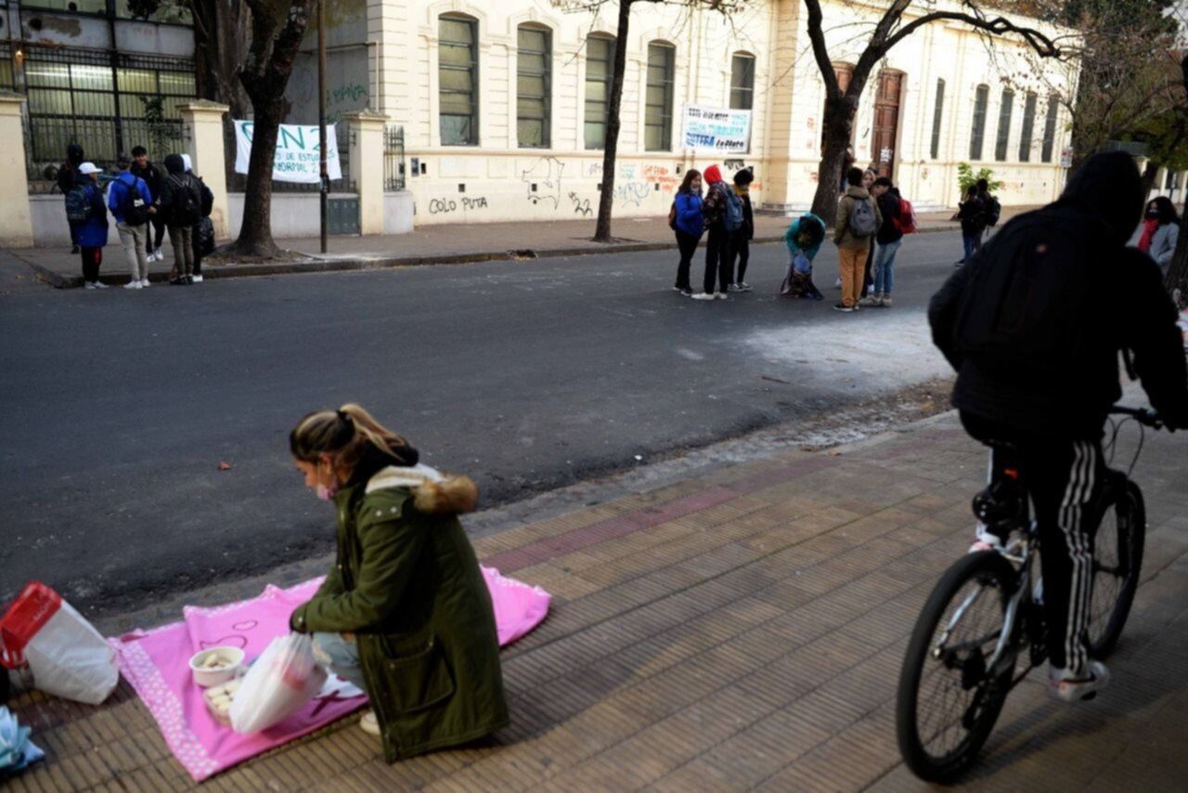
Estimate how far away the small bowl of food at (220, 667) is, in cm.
362.9
